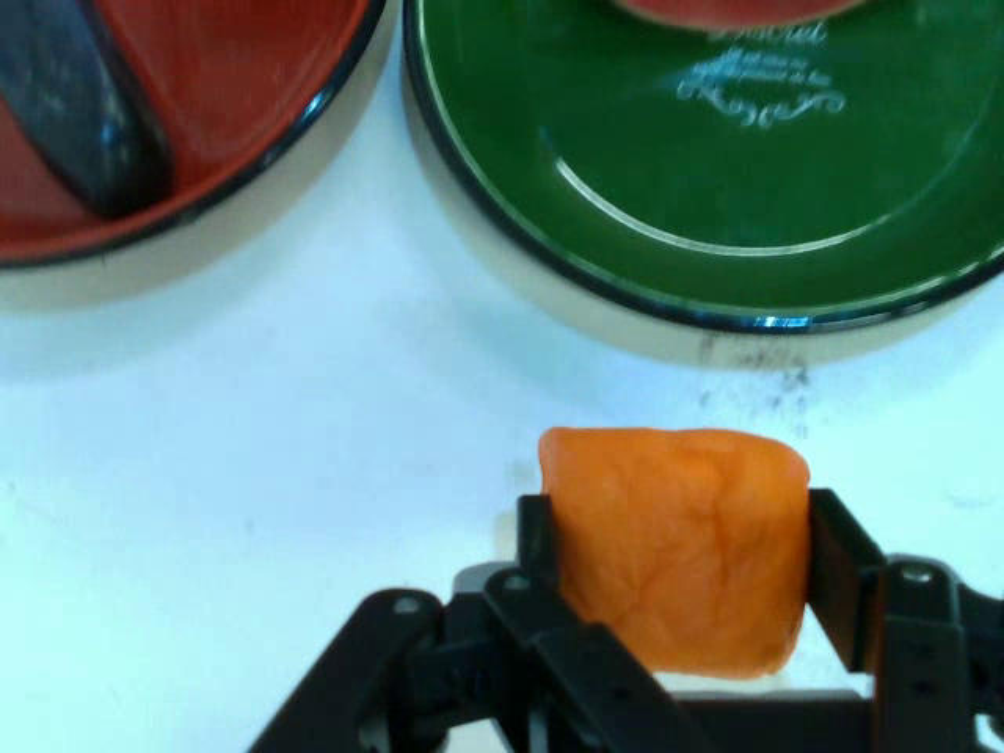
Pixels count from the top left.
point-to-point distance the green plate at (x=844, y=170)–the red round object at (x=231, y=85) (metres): 0.209
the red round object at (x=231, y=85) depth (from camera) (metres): 0.334
